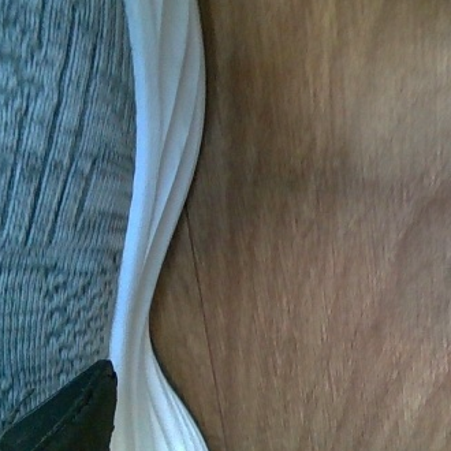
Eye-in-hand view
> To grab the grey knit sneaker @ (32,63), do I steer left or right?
It's left for the grey knit sneaker @ (32,63).
